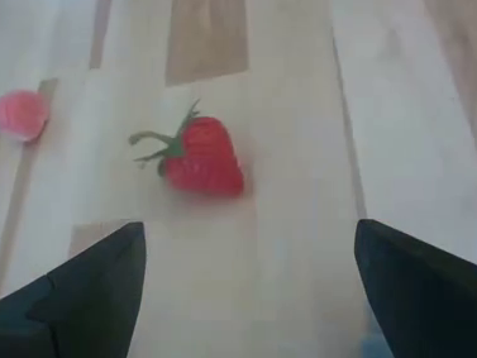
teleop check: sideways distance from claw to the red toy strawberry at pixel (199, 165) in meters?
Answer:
left 0.016
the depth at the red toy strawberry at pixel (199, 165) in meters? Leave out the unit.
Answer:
0.171
